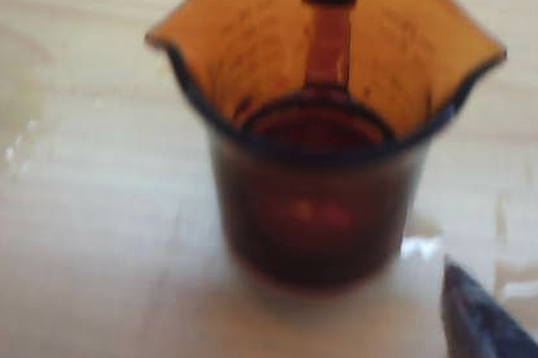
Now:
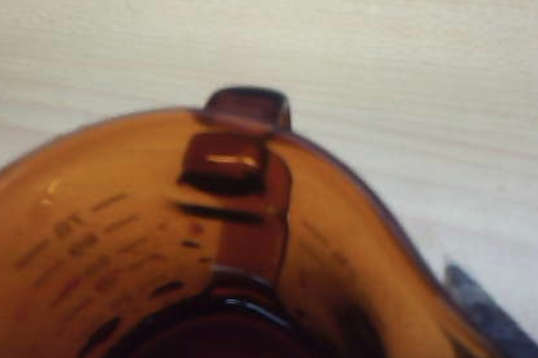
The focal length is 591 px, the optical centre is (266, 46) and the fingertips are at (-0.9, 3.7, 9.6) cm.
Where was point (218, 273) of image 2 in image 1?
[309, 77]
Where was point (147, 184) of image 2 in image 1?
out of view
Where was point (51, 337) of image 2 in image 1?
[227, 92]
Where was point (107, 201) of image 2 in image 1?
[265, 1]
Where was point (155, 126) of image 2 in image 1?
out of view
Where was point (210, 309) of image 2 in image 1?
[303, 104]
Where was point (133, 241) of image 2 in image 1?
[271, 38]
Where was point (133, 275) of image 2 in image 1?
[266, 65]
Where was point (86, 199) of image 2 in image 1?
out of view
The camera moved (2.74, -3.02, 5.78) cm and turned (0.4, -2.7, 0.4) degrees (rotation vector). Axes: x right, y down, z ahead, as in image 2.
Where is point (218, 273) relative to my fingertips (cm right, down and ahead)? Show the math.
Match in image 1: (309, 77)
Lens distortion: small
Without the rotation = (309, 77) rotated by (-0.4, 2.7, -0.4) degrees = (337, 81)
Shift in y = 81 − 273 = -192 px
Pixels from centre = 81 − 46 = 35 px
Depth = (focal length × move down − pixels from centre × move ahead) ÷ shift = (591 × (-3.02) − 35 × 5.78) ÷ (-192) = (-1784.82 − 202.3) ÷ (-192) = -1987.12 ÷ (-192) = 10.3 cm
Right of the camera = (x − centre x) × depth ÷ focal length = (218 − 266) × 10.3 ÷ 591 = -0.8 cm
Down from the camera = (y − centre y) × depth ÷ focal length = (273 − 46) × 10.3 ÷ 591 = 4.0 cm
Offset = (right, down, depth) − fingertips = (-0.8, 4.0, 10.3) − (-0.9, 3.7, 9.6) = (0.1, 0.3, 0.7) cm
Between the fingers? yes
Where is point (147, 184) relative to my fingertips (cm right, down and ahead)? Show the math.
Match in image 1: out of view, so can't triangulate
Estimated depth ≈ 8.5 cm
Right of the camera = (x − centre x) × depth ÷ focal length = (147 − 266) × 8.5 ÷ 591 = -1.7 cm
Down from the camera = (y − centre y) × depth ÷ focal length = (184 − 46) × 8.5 ÷ 591 = 2.0 cm
Offset = (right, down, depth) − fingertips = (-1.7, 2.0, 8.5) − (-0.9, 3.7, 9.6) = (-0.8, -1.7, -1.1) cm
Between the fingers? no
